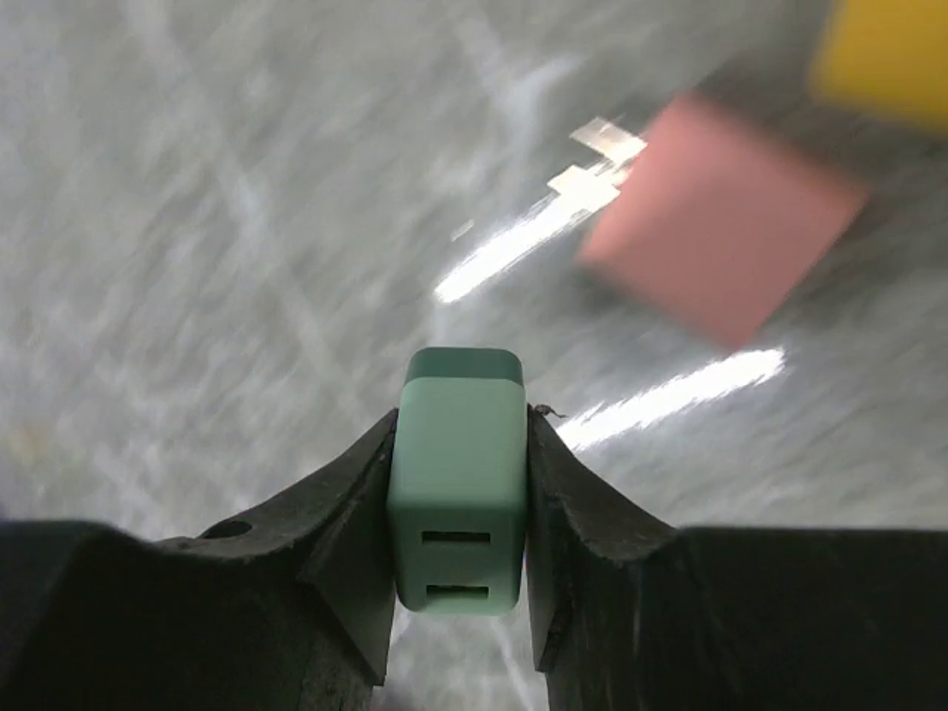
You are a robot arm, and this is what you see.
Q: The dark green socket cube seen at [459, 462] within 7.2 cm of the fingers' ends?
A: Yes
